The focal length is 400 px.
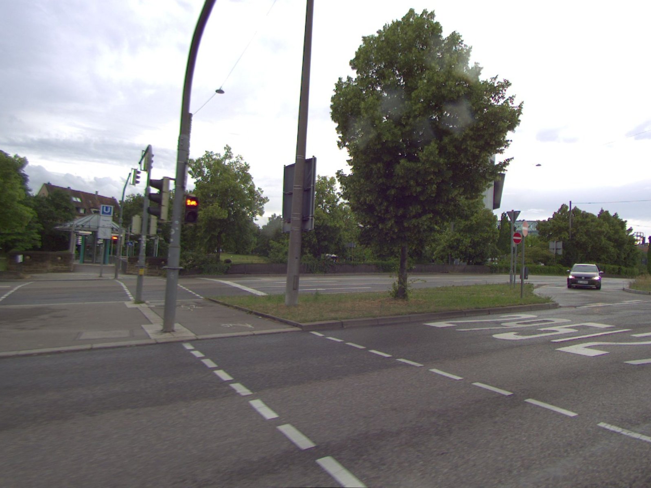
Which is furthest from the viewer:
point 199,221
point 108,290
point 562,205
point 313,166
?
point 562,205

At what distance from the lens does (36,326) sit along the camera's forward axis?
28.0ft

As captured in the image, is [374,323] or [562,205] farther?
[562,205]

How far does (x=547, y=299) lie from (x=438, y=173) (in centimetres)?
626

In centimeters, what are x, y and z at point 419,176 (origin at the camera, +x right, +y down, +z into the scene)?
(279, -192, 1185)

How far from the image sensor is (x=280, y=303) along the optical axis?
1270 centimetres

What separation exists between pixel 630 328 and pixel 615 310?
318 cm

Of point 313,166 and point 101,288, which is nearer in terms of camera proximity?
point 313,166

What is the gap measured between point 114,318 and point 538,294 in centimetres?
1453

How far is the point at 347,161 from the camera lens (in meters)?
13.9

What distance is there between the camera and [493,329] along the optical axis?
855cm

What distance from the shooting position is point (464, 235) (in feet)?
146

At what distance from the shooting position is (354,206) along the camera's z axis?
562 inches

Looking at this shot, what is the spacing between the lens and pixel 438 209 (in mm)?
13429

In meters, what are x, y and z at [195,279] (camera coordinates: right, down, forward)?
(-7.42, 1.95, 22.88)

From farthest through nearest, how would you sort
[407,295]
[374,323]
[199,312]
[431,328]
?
[407,295], [199,312], [374,323], [431,328]

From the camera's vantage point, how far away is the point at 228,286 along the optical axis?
1978cm

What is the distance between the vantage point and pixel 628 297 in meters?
16.5

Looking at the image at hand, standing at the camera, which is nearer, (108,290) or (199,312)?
(199,312)

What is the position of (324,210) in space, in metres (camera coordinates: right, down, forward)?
(-0.05, -2.91, 35.88)

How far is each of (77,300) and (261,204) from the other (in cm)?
1902

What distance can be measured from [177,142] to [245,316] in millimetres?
4543

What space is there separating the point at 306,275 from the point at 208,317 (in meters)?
17.6
